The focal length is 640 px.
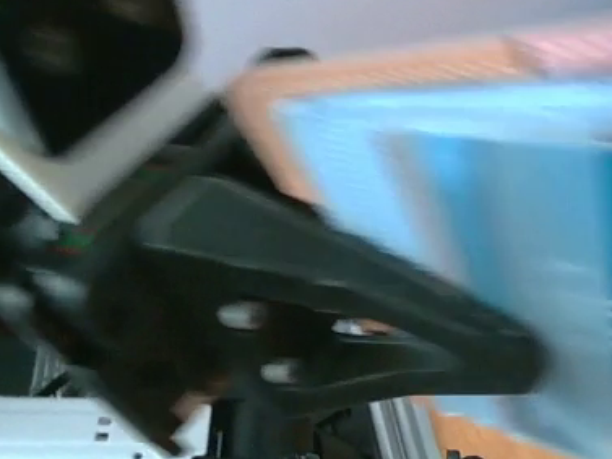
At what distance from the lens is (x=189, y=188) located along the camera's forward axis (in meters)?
0.136

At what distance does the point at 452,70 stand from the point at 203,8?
1.645ft

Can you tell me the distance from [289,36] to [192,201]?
467 millimetres

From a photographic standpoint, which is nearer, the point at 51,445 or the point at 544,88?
the point at 544,88

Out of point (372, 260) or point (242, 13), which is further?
point (242, 13)

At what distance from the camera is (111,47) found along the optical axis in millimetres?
125

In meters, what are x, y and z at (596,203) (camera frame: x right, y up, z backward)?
(0.037, 0.003, -0.078)

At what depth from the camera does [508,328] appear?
10.6 centimetres

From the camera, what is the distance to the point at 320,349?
154 millimetres

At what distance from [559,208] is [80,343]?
10.4cm

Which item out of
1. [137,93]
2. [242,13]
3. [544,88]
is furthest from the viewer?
[242,13]

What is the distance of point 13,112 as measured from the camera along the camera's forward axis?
0.114m

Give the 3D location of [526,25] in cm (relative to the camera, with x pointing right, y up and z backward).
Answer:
(20.6, 19.1, -58.4)

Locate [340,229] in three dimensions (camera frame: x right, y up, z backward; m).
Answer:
(0.007, 0.000, -0.125)

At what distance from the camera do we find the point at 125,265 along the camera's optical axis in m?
0.134

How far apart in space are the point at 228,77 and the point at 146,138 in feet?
1.497

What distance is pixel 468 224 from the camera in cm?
9.9

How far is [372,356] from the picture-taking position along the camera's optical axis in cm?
14.0

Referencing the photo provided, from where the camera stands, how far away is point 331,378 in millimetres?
146

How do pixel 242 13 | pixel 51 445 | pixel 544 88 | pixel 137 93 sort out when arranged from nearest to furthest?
pixel 544 88, pixel 137 93, pixel 51 445, pixel 242 13

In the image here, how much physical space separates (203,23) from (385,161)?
0.492 m

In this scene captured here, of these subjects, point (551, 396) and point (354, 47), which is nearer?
point (551, 396)

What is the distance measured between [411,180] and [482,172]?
15mm
